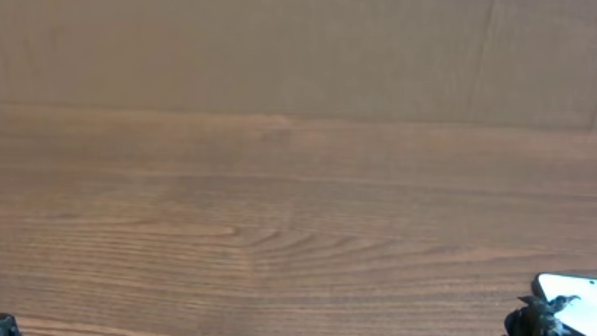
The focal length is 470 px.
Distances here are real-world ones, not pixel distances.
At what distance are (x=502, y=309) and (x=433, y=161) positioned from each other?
214 mm

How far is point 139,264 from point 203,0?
1.147ft

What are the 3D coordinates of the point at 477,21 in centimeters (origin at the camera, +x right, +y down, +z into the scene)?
(20.4, -16.9, 56.4)

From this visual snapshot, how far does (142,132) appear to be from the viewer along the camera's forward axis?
576mm

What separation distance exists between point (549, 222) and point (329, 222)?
0.193m

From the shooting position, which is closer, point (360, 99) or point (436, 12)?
point (436, 12)

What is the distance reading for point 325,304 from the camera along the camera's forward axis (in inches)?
13.13

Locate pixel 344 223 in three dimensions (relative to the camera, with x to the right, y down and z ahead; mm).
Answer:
(39, 49, 419)

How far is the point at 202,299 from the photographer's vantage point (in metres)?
0.333

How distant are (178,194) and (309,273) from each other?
0.164 m

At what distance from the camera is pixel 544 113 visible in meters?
0.610

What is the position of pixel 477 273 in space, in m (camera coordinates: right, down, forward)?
(0.135, 0.080, 0.371)

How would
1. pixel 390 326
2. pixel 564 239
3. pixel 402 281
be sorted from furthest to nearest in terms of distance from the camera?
1. pixel 564 239
2. pixel 402 281
3. pixel 390 326

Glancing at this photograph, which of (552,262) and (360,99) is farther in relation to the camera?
(360,99)

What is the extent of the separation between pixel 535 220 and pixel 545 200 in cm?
4.1

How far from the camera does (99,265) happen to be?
14.04 inches

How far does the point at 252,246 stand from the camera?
1.270ft

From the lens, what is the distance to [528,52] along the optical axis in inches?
22.71

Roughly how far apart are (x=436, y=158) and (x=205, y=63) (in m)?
0.308

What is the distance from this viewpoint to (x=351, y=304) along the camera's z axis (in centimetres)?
33.5

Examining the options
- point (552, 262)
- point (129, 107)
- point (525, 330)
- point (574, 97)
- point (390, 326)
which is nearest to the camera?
point (525, 330)

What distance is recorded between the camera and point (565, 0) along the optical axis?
0.550 metres

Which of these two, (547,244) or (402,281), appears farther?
(547,244)
